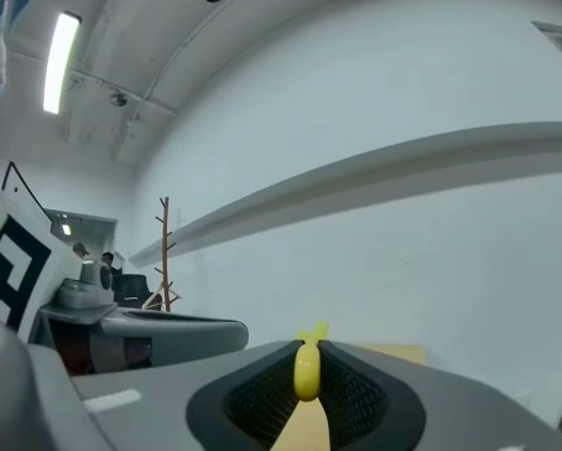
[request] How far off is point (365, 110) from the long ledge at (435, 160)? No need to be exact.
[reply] 34 centimeters
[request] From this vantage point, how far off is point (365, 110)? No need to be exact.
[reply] 66 centimeters
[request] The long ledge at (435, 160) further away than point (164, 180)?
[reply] No
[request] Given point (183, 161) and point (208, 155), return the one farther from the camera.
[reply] Point (183, 161)
